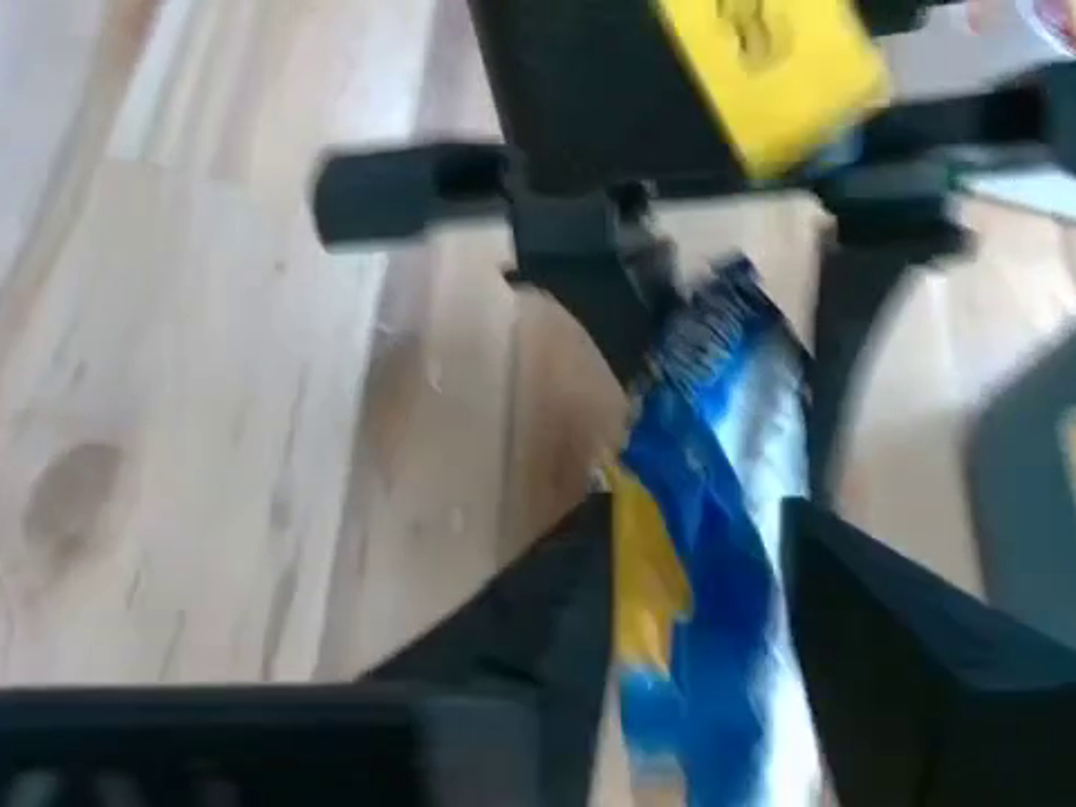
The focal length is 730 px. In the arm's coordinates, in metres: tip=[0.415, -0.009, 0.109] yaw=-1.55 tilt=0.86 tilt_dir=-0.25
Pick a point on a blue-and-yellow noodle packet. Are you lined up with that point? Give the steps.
Blue-and-yellow noodle packet: pixel (707, 469)
Going straight down, the gripper lands at: (695, 536)
Error right in the image ~ 0.002 m
Error up in the image ~ 0.011 m
Image right, in the arm's axes = (cos(yaw), sin(yaw)) = (cos(-1.55), sin(-1.55)) = (0.021, -1.000)
Image up, in the arm's axes = (-sin(yaw), cos(yaw)) = (1.000, 0.021)
Move = error right * image right + error up * image up = 0.002 * (0.021, -1.000) + 0.011 * (1.000, 0.021) = (0.011, -0.002) m
New position = tip + move = (0.415, -0.009) + (0.011, -0.002) = (0.426, -0.011) m
Length of the move = sqrt(0.011**2 + (-0.002)**2) = 0.011 m
Lined up (within 0.02 m)? 0.011 < 0.02, so yes
